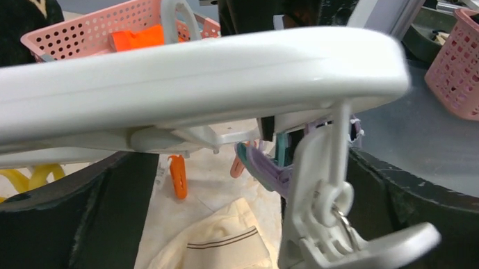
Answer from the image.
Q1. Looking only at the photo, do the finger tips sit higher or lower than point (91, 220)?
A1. Higher

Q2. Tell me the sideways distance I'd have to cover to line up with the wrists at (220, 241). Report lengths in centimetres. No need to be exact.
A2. 2 centimetres left

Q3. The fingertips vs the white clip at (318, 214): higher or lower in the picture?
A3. Higher

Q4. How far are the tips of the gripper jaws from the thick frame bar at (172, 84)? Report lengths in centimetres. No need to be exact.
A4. Roughly 10 centimetres

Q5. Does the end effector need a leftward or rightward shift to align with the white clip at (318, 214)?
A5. Right

